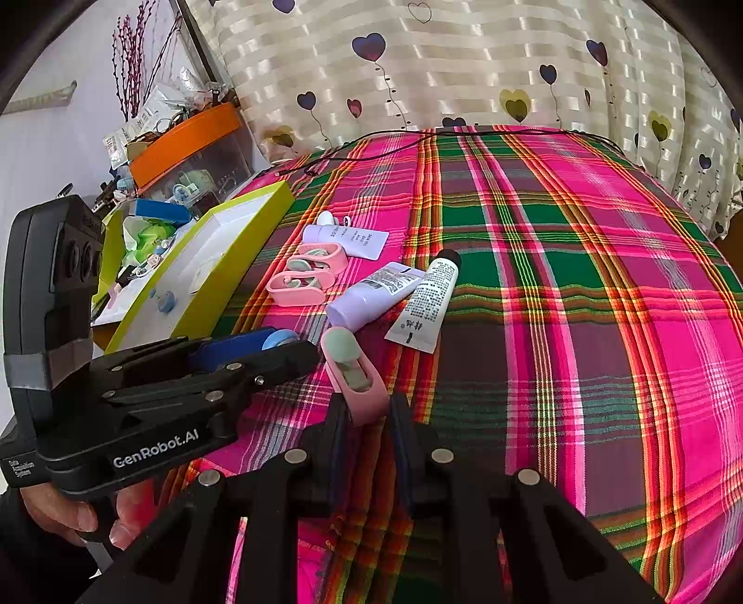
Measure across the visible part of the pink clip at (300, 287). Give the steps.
Actual size ≈ 2.6 cm
Endpoints: (299, 270), (301, 305)
Size in pixels = √((301 − 299)² + (305 − 270)²) = 35 px
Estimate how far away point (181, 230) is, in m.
0.52
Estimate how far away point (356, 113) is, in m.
0.48
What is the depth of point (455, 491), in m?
0.06
